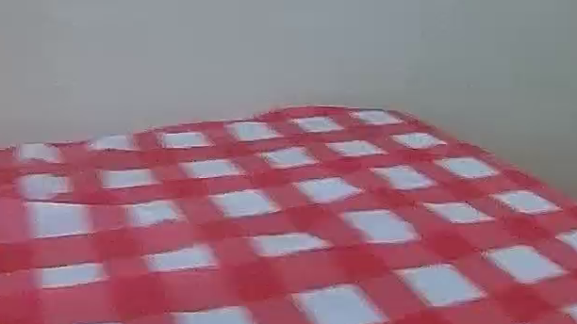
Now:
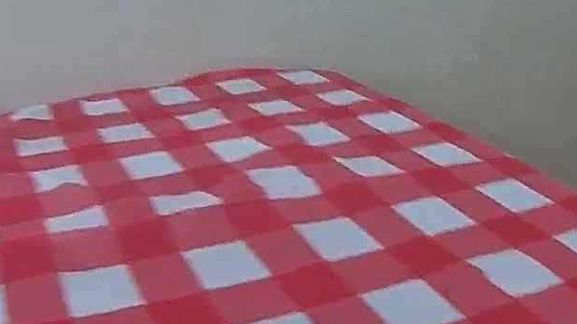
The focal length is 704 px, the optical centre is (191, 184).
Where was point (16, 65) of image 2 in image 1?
[94, 92]
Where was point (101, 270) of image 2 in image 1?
[217, 310]
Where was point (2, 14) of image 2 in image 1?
[82, 41]
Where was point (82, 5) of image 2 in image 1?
[162, 35]
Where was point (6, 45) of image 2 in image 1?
[84, 72]
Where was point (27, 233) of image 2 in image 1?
[133, 269]
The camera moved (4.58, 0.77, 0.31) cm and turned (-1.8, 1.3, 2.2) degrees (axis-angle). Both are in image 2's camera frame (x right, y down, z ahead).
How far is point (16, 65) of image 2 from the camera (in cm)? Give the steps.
Match in image 1: (94, 92)
Lens distortion: too large to triangulate
Estimated depth ≈ 53.0 cm
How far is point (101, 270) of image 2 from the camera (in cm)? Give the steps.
Match in image 1: (217, 310)
Lens distortion: small
With the camera's turn undone = (217, 310) rotated by (1.8, -1.3, -2.2) degrees = (205, 286)
Disparity in x = 205 - 101 = 104 px
Pixels from centre = 205 - 191 = 14 px
Depth = (focal length · move right - pixels from centre · move ahead) / disparity = (704 · 4.58 - 14 · 0.31) / 104 = (3224.32 - 4.34) / 104 = 3219.98 / 104 = 31.0 cm
